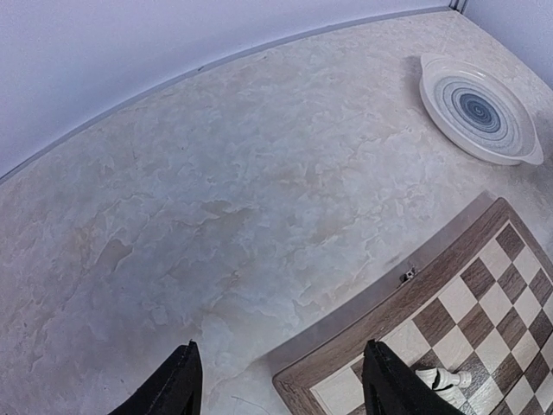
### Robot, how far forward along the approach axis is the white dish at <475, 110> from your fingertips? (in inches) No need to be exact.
12 in

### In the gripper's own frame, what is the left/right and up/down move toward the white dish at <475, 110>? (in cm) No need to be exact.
Right by 27 cm / up by 6 cm

